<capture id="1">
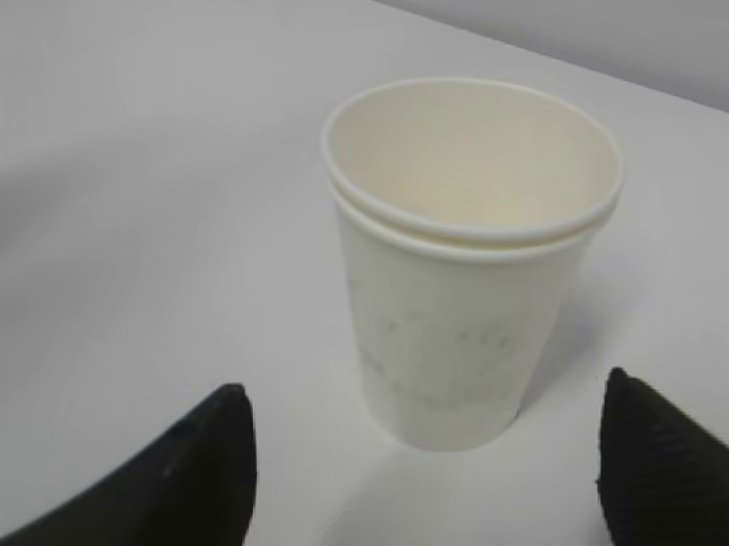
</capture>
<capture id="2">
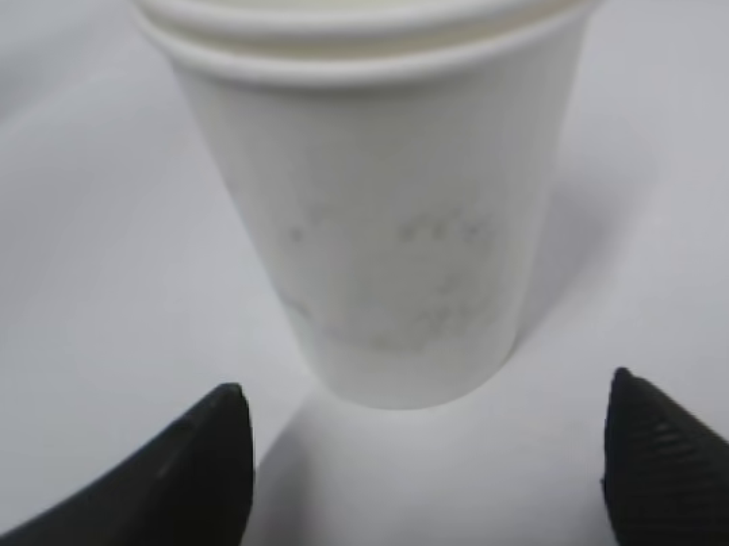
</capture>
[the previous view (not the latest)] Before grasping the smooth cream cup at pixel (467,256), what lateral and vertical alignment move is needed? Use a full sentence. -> In the wrist camera view, aligning the jaws with the smooth cream cup at pixel (467,256) takes a move of 0.4 in right and 0.8 in up.
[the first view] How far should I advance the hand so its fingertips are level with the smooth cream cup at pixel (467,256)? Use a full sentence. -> The approach-axis offset between the TCP and the smooth cream cup at pixel (467,256) is 1.3 in.
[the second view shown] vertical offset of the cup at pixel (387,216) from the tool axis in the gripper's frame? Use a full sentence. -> Seen from the wrist camera, the cup at pixel (387,216) sits off the gripper axis vertically, at 1.7 in up.
